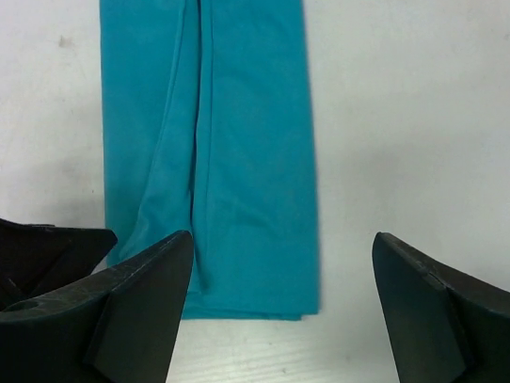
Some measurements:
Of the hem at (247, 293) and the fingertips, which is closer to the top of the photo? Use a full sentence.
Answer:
The fingertips are nearer the top of the photo than the hem at (247, 293).
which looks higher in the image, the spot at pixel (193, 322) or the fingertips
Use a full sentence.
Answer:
In the image, the fingertips appear higher than the spot at pixel (193, 322).
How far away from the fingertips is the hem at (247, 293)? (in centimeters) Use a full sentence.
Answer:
The straight-line distance between the gripper tips and the hem at (247, 293) is 18.0cm.
